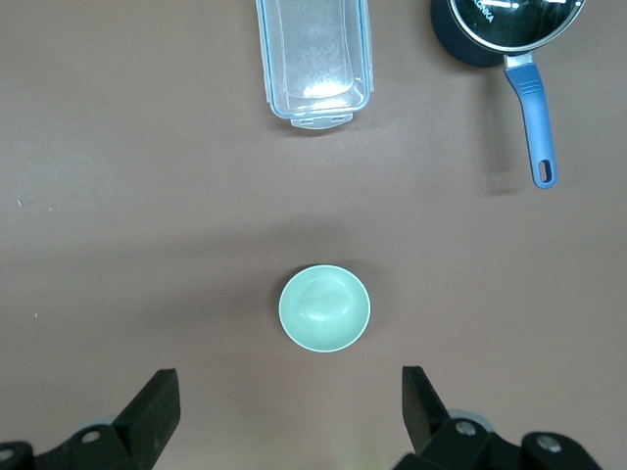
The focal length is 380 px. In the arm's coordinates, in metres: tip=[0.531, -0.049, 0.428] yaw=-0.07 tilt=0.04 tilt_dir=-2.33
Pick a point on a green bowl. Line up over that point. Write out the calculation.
Green bowl: pixel (325, 301)
Spot straight below the gripper: (313, 234)
Offset right in the image: about 0.019 m
Offset up in the image: about -0.107 m
Image right, in the arm's axes = (cos(yaw), sin(yaw)) = (cos(-0.07), sin(-0.07)) = (0.998, -0.070)
Image up, in the arm's axes = (-sin(yaw), cos(yaw)) = (0.070, 0.998)
Move = offset right * image right + offset up * image up = 0.019 * (0.998, -0.070) + (-0.107) * (0.070, 0.998) = (0.011, -0.108) m
Target = tip + move = (0.531, -0.049) + (0.011, -0.108) = (0.542, -0.157) m
Length of the move = sqrt(0.011^2 + (-0.108)^2) = 0.109 m
Lined up to begin with (within 0.02 m)? 0.109 >= 0.02, so no
